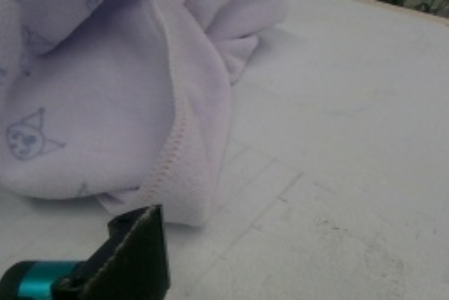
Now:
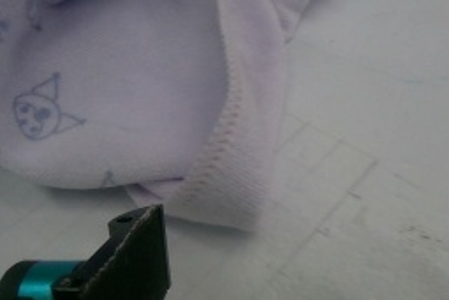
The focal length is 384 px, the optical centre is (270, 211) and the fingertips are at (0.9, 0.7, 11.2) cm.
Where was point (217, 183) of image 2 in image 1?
[167, 186]
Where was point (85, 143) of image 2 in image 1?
[64, 162]
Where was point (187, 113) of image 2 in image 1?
[148, 137]
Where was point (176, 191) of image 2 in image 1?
[137, 194]
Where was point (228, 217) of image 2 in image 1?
[177, 214]
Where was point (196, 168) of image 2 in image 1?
[151, 175]
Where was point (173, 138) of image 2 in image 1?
[135, 156]
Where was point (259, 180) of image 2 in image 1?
[200, 184]
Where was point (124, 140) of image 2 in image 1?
[96, 158]
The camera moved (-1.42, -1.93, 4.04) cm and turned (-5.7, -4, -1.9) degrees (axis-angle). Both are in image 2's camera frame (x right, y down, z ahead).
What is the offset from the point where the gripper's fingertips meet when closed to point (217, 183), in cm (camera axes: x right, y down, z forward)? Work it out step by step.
Match in image 1: (167, 186)
Lens distortion: small
Corrected for the turn = (167, 186) rotated by (5.7, 4, 1.9) degrees = (196, 145)
Shift in y = 145 − 183 = -38 px
Pixels from centre = 145 − 211 = -66 px
Depth = (focal length × move down − pixels from centre × move ahead) ÷ shift = (384 × (-1.93) − (-66) × 4.04) ÷ (-38) = (-741.12 − (-266.64)) ÷ (-38) = -474.48 ÷ (-38) = 12.5 cm
Right of the camera = (x − centre x) × depth ÷ focal length = (217 − 270) × 12.5 ÷ 384 = -1.7 cm
Down from the camera = (y − centre y) × depth ÷ focal length = (183 − 211) × 12.5 ÷ 384 = -0.9 cm
From the fingertips = (right, down, depth) − fingertips = (-1.7, -0.9, 12.5) − (0.9, 0.7, 11.2) = (-2.6, -1.6, 1.3) cm
If I closed now, would that point be between the fingertips? no
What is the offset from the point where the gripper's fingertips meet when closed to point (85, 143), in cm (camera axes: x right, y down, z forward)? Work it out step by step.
Match in image 1: (64, 162)
Lens distortion: small
Corrected for the turn = (64, 162) rotated by (5.7, 4, 1.9) degrees = (96, 119)
Shift in y = 119 − 143 = -24 px
Pixels from centre = 119 − 211 = -92 px
Depth = (focal length × move down − pixels from centre × move ahead) ÷ shift = (384 × (-1.93) − (-92) × 4.04) ÷ (-24) = (-741.12 − (-371.68)) ÷ (-24) = -369.44 ÷ (-24) = 15.4 cm
Right of the camera = (x − centre x) × depth ÷ focal length = (85 − 270) × 15.4 ÷ 384 = -7.4 cm
Down from the camera = (y − centre y) × depth ÷ focal length = (143 − 211) × 15.4 ÷ 384 = -2.7 cm
From the fingertips = (right, down, depth) − fingertips = (-7.4, -2.7, 15.4) − (0.9, 0.7, 11.2) = (-8.3, -3.4, 4.2) cm
If I closed now, would that point be between the fingertips? no
